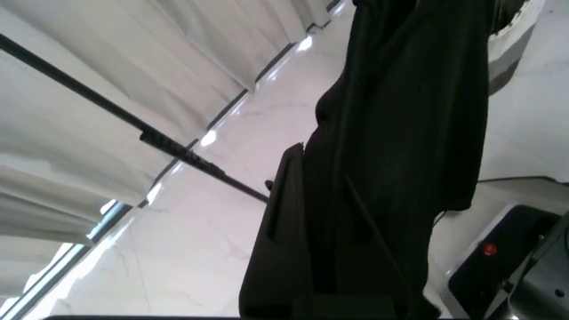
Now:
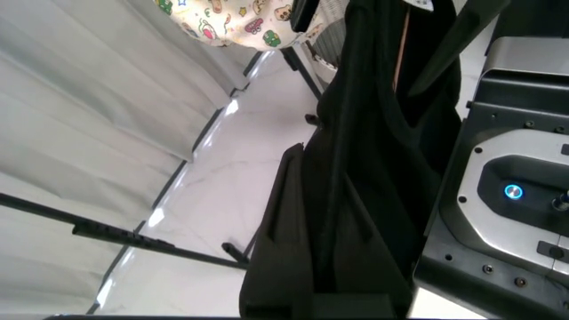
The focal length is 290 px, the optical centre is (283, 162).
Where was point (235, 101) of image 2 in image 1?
[310, 38]
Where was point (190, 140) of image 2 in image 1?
[256, 70]
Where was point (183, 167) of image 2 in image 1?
[243, 96]
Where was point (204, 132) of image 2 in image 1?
[272, 64]
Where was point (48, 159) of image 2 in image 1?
[123, 60]
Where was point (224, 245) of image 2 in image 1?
[267, 183]
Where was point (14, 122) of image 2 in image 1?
[99, 16]
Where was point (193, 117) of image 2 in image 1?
[263, 46]
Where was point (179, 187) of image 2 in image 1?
[235, 114]
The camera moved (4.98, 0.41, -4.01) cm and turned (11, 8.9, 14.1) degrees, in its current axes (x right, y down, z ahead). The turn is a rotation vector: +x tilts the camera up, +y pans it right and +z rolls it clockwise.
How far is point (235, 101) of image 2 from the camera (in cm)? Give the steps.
In image 1: (310, 38)
Lens distortion: small
With the camera's turn undone = (310, 38) rotated by (-11, -8.9, -14.1) degrees = (242, 101)
Disparity in x = 242 − 235 = 7 px, too small to triangulate
Estimated depth ≈ 181.9 cm
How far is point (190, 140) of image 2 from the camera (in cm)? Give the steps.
In image 1: (256, 70)
Lens distortion: small
With the camera's turn undone = (256, 70) rotated by (-11, -8.9, -14.1) degrees = (197, 141)
Disparity in x = 197 − 190 = 7 px, too small to triangulate
Estimated depth ≈ 177.6 cm
